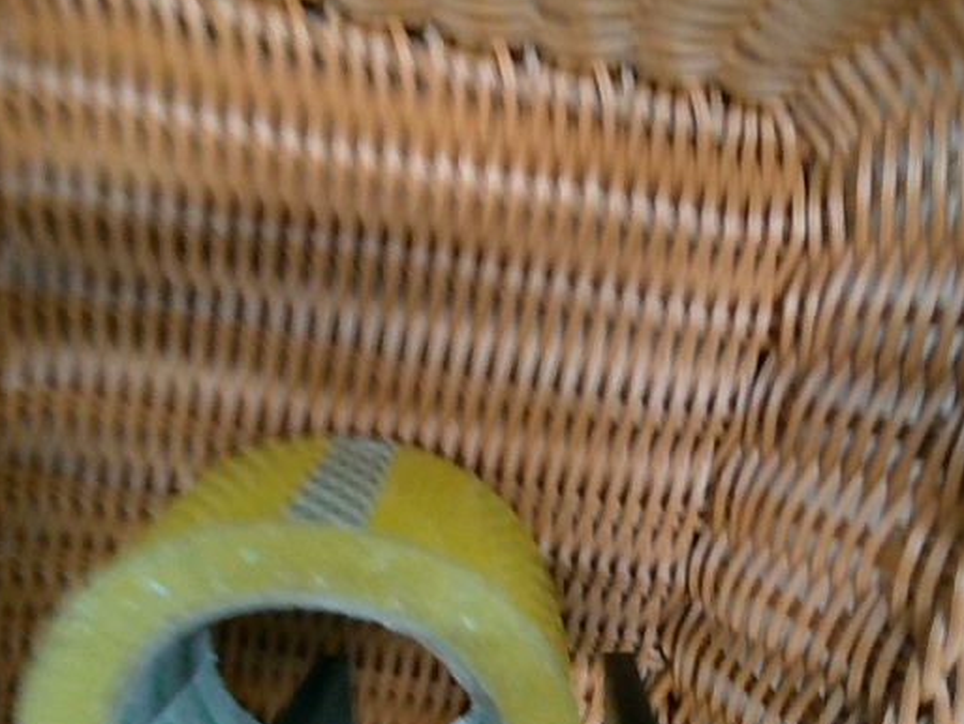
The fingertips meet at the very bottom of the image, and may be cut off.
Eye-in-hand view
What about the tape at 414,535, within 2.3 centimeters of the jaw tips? No
